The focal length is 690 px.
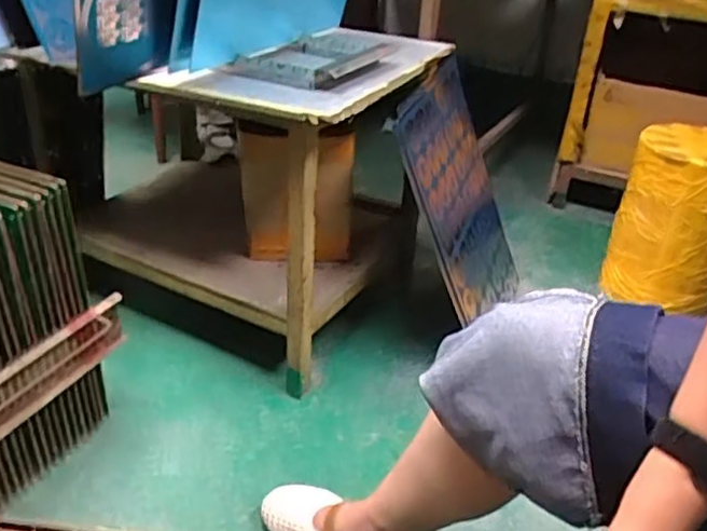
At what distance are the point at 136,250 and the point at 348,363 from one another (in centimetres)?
40.9

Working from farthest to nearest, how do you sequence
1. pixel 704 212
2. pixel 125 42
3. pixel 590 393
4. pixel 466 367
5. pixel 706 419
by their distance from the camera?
pixel 704 212
pixel 125 42
pixel 466 367
pixel 590 393
pixel 706 419

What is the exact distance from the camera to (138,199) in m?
1.353

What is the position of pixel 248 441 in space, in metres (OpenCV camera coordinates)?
(-0.159, 0.266, 1.036)

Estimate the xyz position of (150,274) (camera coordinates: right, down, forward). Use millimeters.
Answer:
(-342, 15, 1158)

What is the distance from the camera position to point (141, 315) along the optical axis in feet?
3.931

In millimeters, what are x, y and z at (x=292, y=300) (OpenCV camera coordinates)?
(-90, 52, 1015)

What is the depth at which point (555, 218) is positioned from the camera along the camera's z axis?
1.811 m

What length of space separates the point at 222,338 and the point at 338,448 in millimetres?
297

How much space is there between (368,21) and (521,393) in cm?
100.2

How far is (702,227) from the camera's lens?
1.299 meters

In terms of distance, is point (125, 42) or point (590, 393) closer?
point (590, 393)

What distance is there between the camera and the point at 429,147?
3.735ft

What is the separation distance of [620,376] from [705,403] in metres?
0.105

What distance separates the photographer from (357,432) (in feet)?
3.472

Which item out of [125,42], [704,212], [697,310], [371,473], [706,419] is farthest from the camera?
[697,310]

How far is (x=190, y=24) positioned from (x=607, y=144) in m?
1.159

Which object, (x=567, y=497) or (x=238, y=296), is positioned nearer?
(x=567, y=497)

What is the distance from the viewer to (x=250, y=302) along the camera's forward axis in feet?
3.591

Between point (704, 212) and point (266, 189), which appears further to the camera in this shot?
point (704, 212)

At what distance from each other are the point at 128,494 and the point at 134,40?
597 mm

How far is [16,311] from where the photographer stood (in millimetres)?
828

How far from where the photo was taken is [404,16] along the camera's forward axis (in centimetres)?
140.4
